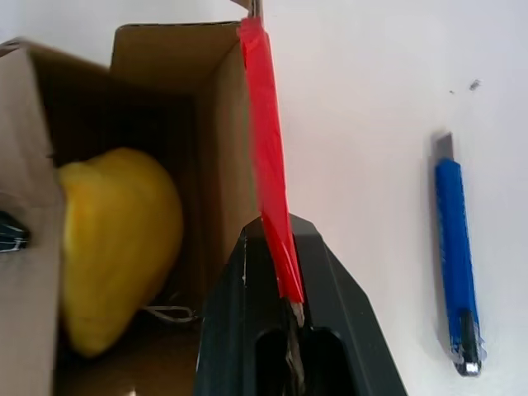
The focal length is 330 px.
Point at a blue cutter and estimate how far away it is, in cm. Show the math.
Position in the image: (457, 263)
Edge pixels: (442, 158), (471, 375)
Apparent size = √((471 - 442)² + (375 - 158)²) = 219 px
True size ≈ 12.4 cm
Distance from the camera = focal length · true size / apparent size = 330 · 12.4 / 219 = 18.7 cm
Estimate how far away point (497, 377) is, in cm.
18.0
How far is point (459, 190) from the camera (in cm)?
18.9
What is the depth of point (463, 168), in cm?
19.3
